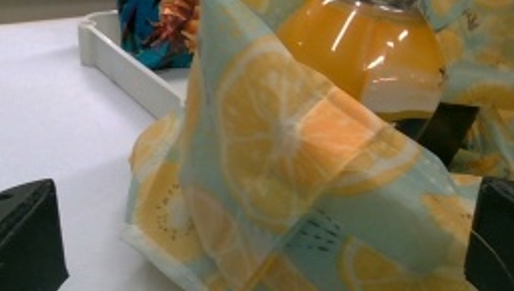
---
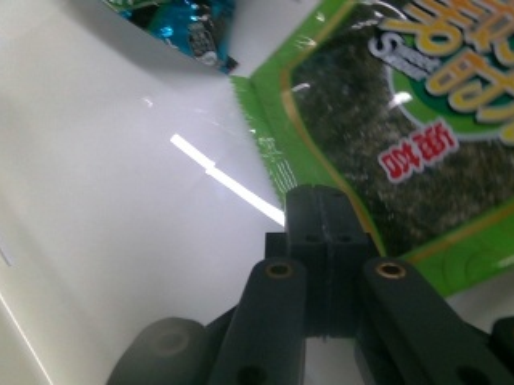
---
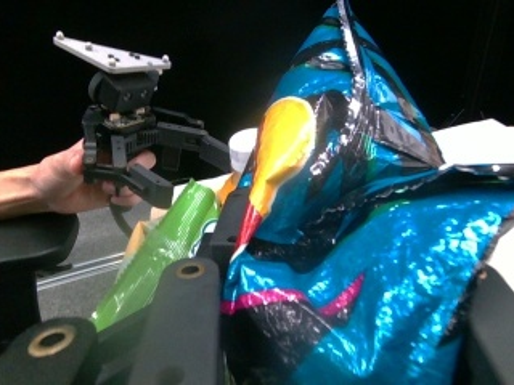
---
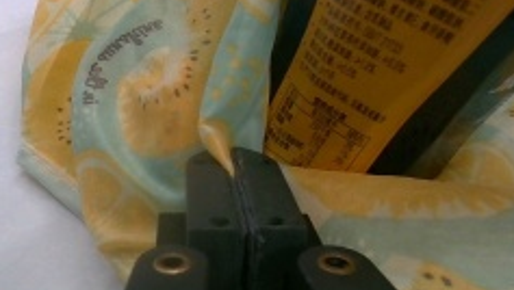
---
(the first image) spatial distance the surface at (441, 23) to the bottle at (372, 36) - 16 centimeters.
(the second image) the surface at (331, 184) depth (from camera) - 10 centimeters.
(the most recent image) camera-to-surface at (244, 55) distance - 9 centimeters.
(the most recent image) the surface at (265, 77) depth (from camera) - 10 centimeters.
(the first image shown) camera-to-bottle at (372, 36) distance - 14 centimeters.
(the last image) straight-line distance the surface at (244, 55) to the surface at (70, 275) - 8 centimeters.
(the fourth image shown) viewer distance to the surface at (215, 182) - 9 centimeters.
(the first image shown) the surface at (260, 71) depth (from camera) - 12 centimeters.
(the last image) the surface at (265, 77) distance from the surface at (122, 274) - 6 centimeters.
